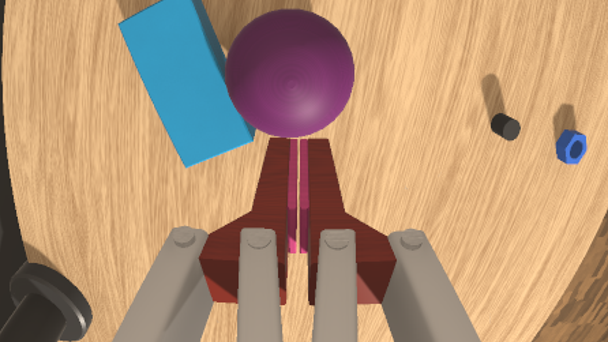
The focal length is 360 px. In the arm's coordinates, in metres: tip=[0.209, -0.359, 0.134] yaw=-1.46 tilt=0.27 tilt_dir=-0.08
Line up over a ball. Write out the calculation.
Ball: pixel (289, 72)
Spot straight below the gripper: (292, 114)
Error right in the picture ~ -0.002 m
Error up in the picture ~ 0.019 m
Picture right, in the arm's axes = (cos(yaw), sin(yaw)) = (cos(-1.46), sin(-1.46)) = (0.111, -0.994)
Picture up, in the arm's axes = (-sin(yaw), cos(yaw)) = (0.994, 0.111)
Move = error right * picture right + error up * picture up = -0.002 * (0.111, -0.994) + 0.019 * (0.994, 0.111) = (0.019, 0.004) m
New position = tip + move = (0.209, -0.359) + (0.019, 0.004) = (0.228, -0.355) m
Distance to move = sqrt(0.019**2 + 0.004**2) = 0.019 m
Lined up already (within 0.02 m)? 0.019 < 0.02, so yes
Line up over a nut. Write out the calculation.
Nut: pixel (566, 143)
Spot straight below the gripper: (292, 114)
Error right in the picture ~ 0.220 m
Error up in the picture ~ -0.034 m
Picture right, in the arm's axes = (cos(yaw), sin(yaw)) = (cos(-1.46), sin(-1.46)) = (0.111, -0.994)
Picture up, in the arm's axes = (-sin(yaw), cos(yaw)) = (0.994, 0.111)
Move = error right * picture right + error up * picture up = 0.220 * (0.111, -0.994) + (-0.034) * (0.994, 0.111) = (-0.009, -0.222) m
New position = tip + move = (0.209, -0.359) + (-0.009, -0.222) = (0.200, -0.581) m
Distance to move = sqrt((-0.009)**2 + (-0.222)**2) = 0.222 m
Lined up already (within 0.02 m)? 0.222 >= 0.02, so no
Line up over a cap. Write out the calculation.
Cap: pixel (506, 127)
Spot straight below the gripper: (292, 114)
Error right in the picture ~ 0.147 m
Error up in the picture ~ -0.019 m
Picture right, in the arm's axes = (cos(yaw), sin(yaw)) = (cos(-1.46), sin(-1.46)) = (0.111, -0.994)
Picture up, in the arm's axes = (-sin(yaw), cos(yaw)) = (0.994, 0.111)
Move = error right * picture right + error up * picture up = 0.147 * (0.111, -0.994) + (-0.019) * (0.994, 0.111) = (-0.003, -0.148) m
New position = tip + move = (0.209, -0.359) + (-0.003, -0.148) = (0.206, -0.507) m
Distance to move = sqrt((-0.003)**2 + (-0.148)**2) = 0.148 m
Lined up already (within 0.02 m)? 0.148 >= 0.02, so no
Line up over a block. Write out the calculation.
Block: pixel (186, 76)
Spot straight below the gripper: (292, 114)
Error right in the picture ~ -0.057 m
Error up in the picture ~ 0.011 m
Picture right, in the arm's axes = (cos(yaw), sin(yaw)) = (cos(-1.46), sin(-1.46)) = (0.111, -0.994)
Picture up, in the arm's axes = (-sin(yaw), cos(yaw)) = (0.994, 0.111)
Move = error right * picture right + error up * picture up = -0.057 * (0.111, -0.994) + 0.011 * (0.994, 0.111) = (0.005, 0.058) m
New position = tip + move = (0.209, -0.359) + (0.005, 0.058) = (0.214, -0.301) m
Distance to move = sqrt(0.005**2 + 0.058**2) = 0.058 m
Lined up already (within 0.02 m)? 0.058 >= 0.02, so no
